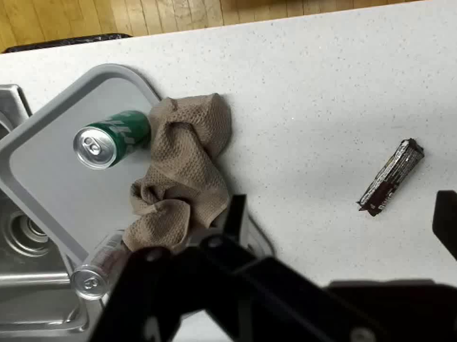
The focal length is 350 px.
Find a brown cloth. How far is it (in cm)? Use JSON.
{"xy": [187, 156], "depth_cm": 46.2}
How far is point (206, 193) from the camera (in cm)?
53.2
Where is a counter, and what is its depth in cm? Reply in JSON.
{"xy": [330, 94], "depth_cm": 48.3}
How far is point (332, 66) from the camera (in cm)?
46.9
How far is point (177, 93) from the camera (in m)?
0.497
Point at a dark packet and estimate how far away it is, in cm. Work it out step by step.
Pixel: (390, 178)
Opposite edges: (365, 210), (417, 143)
Apparent span = sqrt((417 - 365)^2 + (210 - 143)^2) = 85 px
Real span ≈ 12.3 cm
Distance from the camera = focal length * real span / apparent span = 350 * 12.3 / 85 = 50.6 cm
